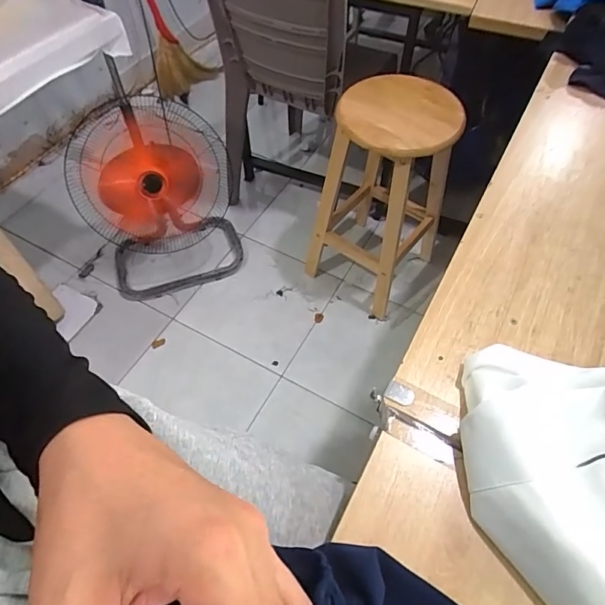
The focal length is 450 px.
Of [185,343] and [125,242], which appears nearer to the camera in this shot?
[185,343]

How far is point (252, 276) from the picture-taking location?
5.213 ft

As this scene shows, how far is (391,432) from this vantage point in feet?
1.45

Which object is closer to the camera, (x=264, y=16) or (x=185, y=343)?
(x=264, y=16)

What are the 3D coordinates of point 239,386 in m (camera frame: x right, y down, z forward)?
(-0.188, 0.254, 1.363)

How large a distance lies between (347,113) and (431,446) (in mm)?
892

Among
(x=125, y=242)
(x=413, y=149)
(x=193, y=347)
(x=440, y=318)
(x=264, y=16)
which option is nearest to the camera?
(x=440, y=318)

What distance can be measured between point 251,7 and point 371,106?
0.43 metres

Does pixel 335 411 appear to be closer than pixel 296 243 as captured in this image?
Yes

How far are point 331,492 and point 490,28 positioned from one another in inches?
42.75

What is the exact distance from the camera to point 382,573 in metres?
0.37

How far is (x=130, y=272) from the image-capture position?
5.271ft

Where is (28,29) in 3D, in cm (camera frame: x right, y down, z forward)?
(-56.4, -56.3, 93.5)

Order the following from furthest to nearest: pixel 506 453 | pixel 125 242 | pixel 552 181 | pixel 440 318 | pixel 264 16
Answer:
pixel 125 242, pixel 264 16, pixel 552 181, pixel 440 318, pixel 506 453

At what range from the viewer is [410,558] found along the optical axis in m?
0.39

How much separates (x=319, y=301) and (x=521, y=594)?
1.18 meters

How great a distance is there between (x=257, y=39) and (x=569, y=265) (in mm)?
1088

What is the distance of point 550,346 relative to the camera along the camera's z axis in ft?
1.61

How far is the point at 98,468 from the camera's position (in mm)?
196

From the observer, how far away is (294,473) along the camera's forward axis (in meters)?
0.47

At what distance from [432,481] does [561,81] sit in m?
0.74

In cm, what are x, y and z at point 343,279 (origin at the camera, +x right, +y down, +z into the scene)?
(14.2, -8.0, 157.6)

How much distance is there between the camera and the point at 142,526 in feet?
0.59
